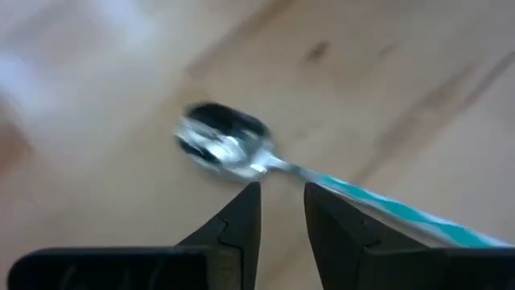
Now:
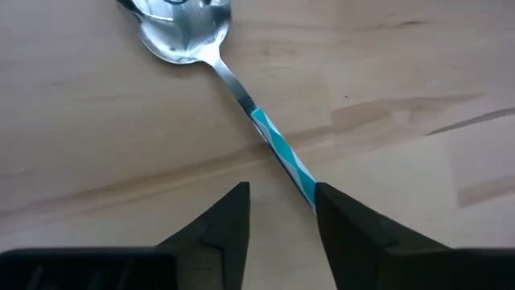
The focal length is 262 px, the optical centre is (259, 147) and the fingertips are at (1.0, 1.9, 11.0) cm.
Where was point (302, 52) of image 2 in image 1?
[326, 122]
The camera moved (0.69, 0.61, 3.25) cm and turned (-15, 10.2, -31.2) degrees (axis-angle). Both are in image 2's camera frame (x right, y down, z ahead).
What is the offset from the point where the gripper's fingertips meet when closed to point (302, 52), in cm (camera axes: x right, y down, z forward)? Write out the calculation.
Same point in image 1: (326, 122)
Lens distortion: small
Without the rotation = (326, 122) rotated by (15, -10.2, 31.2) degrees = (303, 82)
Parallax in y = 82 - 52 = 30 px
Pixels from centre = 82 - 147 = -65 px
Depth = (focal length * move down - pixels from centre * move ahead) / parallax = (262 * 0.61 - (-65) * 3.25) / 30 = (159.82 - (-211.25)) / 30 = 371.07 / 30 = 12.4 cm
Right of the camera = (x - centre x) * depth / focal length = (302 - 259) * 12.4 / 262 = 2.0 cm
Down from the camera = (y - centre y) * depth / focal length = (52 - 147) * 12.4 / 262 = -4.5 cm
Offset = (right, down, depth) - fingertips = (2.0, -4.5, 12.4) - (1.0, 1.9, 11.0) = (1.0, -6.4, 1.4) cm
Between the fingers? no
